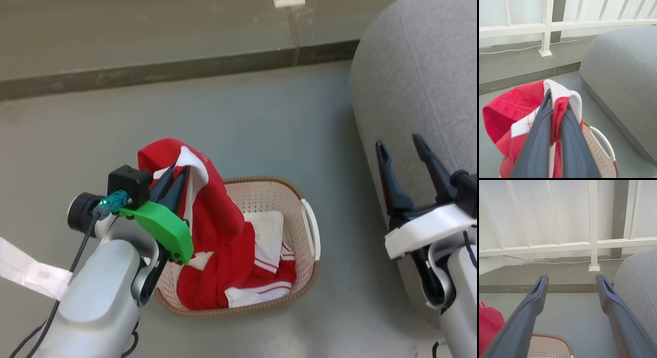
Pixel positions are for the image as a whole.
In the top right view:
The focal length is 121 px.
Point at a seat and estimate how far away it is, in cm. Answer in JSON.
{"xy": [652, 81], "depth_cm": 33.8}
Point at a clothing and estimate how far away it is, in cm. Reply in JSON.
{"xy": [509, 109], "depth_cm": 13.1}
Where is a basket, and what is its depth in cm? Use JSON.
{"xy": [603, 153], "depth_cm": 35.6}
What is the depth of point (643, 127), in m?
0.377
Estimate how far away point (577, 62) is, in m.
0.749
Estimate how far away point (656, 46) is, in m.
0.390
